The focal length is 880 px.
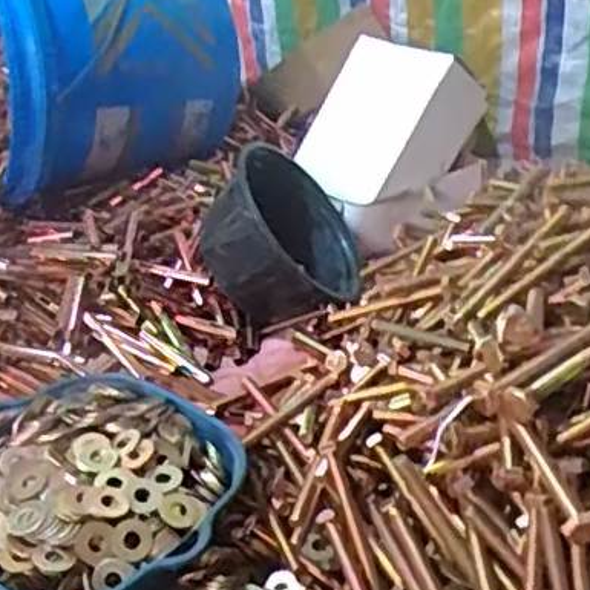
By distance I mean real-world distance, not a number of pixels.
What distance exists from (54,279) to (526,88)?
616 mm

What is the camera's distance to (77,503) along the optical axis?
52.6 cm

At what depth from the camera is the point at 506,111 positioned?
3.692ft

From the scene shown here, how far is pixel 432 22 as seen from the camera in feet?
3.64

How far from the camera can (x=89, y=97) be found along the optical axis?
87.8cm

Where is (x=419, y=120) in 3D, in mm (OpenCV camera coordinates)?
(120, -170, 879)

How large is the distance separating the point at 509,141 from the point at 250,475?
698 mm

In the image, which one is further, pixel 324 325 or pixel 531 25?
pixel 531 25

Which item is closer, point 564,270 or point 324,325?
point 564,270

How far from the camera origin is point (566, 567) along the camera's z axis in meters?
0.44

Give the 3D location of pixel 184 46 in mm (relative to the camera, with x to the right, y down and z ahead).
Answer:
(-116, -259, 926)

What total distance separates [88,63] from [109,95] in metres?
0.04

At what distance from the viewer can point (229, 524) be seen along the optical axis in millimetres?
592

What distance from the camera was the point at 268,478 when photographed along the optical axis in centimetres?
60.2

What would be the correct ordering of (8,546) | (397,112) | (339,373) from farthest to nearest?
(397,112), (339,373), (8,546)

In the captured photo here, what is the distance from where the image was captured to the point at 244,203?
74.0cm

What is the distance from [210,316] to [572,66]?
53.1 cm

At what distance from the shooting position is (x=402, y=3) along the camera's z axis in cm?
110.5

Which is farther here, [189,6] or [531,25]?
[531,25]

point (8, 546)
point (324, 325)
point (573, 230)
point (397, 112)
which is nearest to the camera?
point (8, 546)

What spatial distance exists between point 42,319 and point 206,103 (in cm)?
31.4

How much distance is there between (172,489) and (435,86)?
50.6 centimetres

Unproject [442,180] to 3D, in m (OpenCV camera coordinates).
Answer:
(0.148, -0.116, 0.913)
